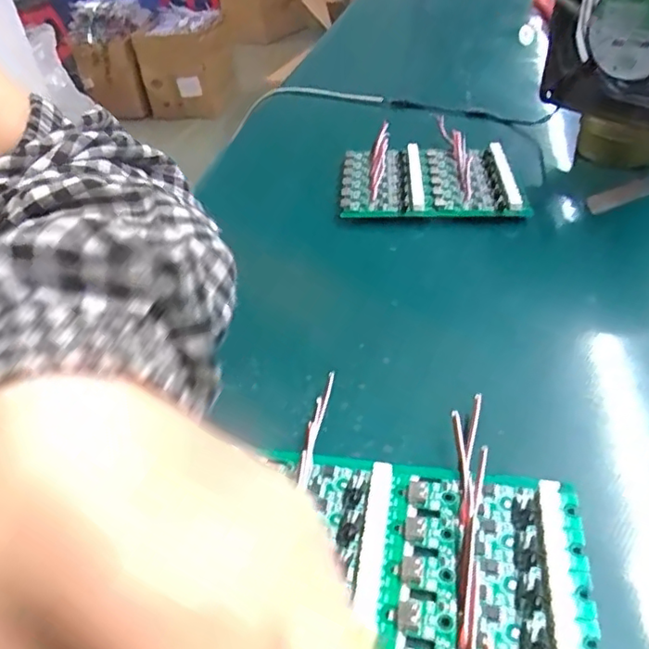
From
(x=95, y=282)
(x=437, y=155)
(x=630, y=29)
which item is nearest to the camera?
(x=95, y=282)

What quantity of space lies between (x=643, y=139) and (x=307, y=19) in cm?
226.8

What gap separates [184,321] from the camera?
0.628 ft

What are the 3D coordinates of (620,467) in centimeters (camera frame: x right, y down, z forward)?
(23.2, 11.2, 46.3)

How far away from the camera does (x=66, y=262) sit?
170 millimetres

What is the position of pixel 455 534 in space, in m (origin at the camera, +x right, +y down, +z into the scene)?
(0.048, 0.078, 0.218)

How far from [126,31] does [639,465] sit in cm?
258.4

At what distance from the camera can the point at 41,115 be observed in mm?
277

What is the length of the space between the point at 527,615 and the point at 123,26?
2715mm

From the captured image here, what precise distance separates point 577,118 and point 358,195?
0.595 feet

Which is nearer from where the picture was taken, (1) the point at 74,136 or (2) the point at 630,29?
(1) the point at 74,136

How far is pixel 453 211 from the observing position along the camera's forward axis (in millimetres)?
391

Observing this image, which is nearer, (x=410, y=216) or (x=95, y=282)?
(x=95, y=282)

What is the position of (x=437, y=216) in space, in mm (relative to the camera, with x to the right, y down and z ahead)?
(75, -72, 395)

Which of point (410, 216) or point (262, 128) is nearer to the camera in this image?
point (410, 216)

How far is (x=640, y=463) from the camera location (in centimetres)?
44.7

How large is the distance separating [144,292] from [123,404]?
4.2cm

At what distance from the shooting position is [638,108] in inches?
16.69

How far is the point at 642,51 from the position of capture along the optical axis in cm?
37.9

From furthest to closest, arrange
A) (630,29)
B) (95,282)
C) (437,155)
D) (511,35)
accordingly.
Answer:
(511,35) > (437,155) > (630,29) > (95,282)

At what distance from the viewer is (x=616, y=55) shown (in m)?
0.39

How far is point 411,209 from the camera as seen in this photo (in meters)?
0.39

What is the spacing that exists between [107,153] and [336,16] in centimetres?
226.8
